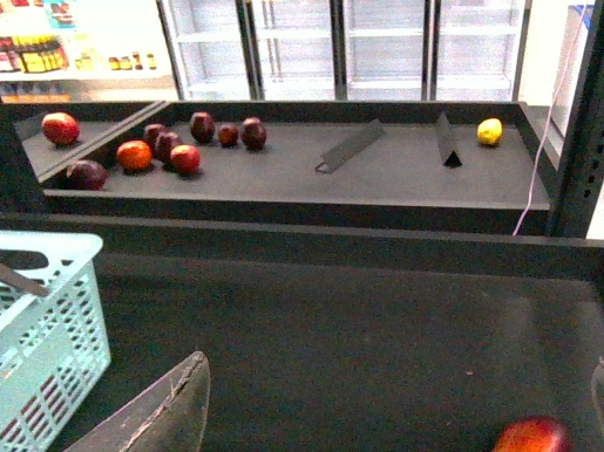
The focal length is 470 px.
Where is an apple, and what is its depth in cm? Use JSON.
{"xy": [61, 128], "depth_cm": 140.5}
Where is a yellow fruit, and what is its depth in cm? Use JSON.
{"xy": [491, 128], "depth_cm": 129.4}
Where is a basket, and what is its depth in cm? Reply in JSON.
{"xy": [48, 349], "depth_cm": 50.5}
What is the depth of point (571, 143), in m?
0.728
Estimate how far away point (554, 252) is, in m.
0.769
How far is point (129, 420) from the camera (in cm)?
7.6
